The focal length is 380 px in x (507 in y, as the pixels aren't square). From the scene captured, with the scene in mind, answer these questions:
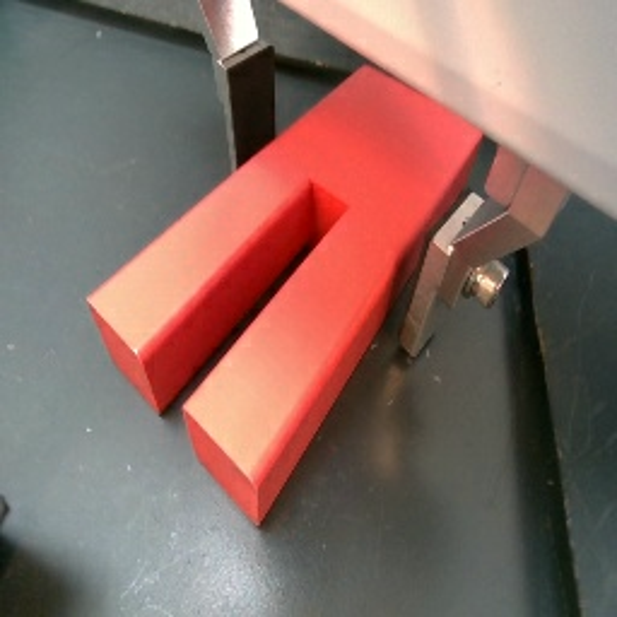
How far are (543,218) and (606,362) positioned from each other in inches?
1.87

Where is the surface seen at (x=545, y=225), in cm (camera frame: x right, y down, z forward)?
(5.7, -1.5, 8.8)

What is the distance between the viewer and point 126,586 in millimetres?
93

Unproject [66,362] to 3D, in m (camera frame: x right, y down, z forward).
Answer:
(-0.076, 0.013, 0.121)

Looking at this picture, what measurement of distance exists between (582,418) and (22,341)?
173 mm

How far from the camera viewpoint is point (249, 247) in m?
0.119

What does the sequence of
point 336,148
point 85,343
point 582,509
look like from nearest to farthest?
point 582,509 → point 85,343 → point 336,148

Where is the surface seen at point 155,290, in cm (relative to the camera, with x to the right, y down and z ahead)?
(-4.1, -0.4, 10.7)

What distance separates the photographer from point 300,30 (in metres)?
0.212

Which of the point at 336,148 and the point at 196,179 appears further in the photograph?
the point at 196,179

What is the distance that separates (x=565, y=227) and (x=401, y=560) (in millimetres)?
111

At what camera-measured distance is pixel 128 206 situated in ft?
0.520

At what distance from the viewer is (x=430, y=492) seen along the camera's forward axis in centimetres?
10.9

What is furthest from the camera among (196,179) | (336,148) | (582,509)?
(196,179)

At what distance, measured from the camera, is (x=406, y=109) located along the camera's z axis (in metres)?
0.164

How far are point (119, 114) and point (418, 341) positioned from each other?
0.554ft

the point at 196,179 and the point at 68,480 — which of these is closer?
the point at 68,480

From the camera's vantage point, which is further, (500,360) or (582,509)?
(500,360)

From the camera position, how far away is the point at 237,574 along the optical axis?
96 millimetres

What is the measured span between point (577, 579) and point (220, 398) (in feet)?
0.301

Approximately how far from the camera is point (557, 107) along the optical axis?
57 mm

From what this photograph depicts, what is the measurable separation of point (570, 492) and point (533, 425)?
2.5 centimetres

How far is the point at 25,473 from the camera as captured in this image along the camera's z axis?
0.104 meters
